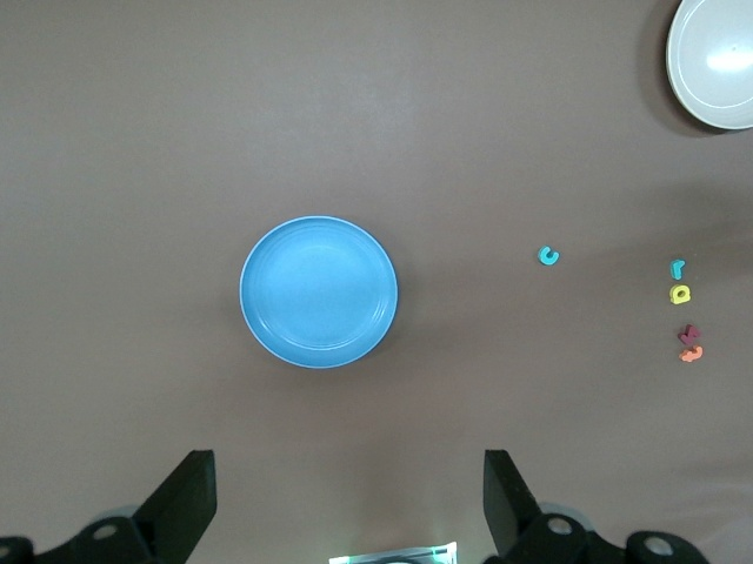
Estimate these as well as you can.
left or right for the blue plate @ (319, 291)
Left.
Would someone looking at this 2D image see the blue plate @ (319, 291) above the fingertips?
Yes.
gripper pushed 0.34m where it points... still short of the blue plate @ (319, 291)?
Yes.
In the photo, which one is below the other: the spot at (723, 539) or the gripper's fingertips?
The spot at (723, 539).
